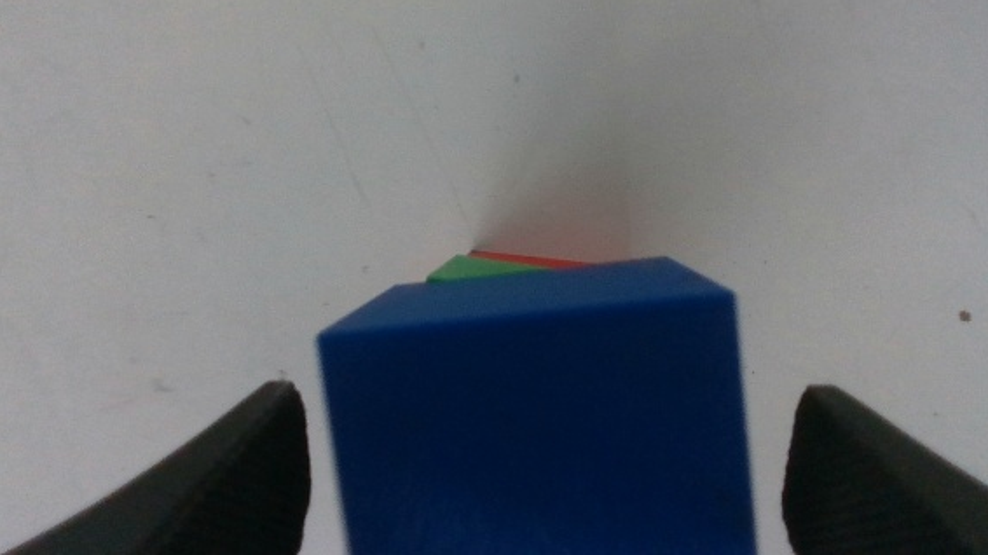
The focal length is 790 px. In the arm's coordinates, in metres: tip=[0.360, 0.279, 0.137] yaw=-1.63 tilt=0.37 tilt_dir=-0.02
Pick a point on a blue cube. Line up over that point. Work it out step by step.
Blue cube: pixel (536, 395)
Going straight down, the gripper lands at: (536, 457)
Error right in the image: about -0.001 m
Error up in the image: about 0.010 m
Image right, in the arm's axes = (cos(yaw), sin(yaw)) = (cos(-1.63), sin(-1.63)) = (-0.059, -0.998)
Image up, in the arm's axes = (-sin(yaw), cos(yaw)) = (0.998, -0.059)
Move = error right * image right + error up * image up = -0.001 * (-0.059, -0.998) + 0.010 * (0.998, -0.059) = (0.010, 0.000) m
Target = tip + move = (0.360, 0.279) + (0.010, 0.000) = (0.370, 0.279) m
Distance to move = sqrt(0.010^2 + 0.000^2) = 0.010 m
Lined up already (within 0.02 m)? 0.010 < 0.02, so yes
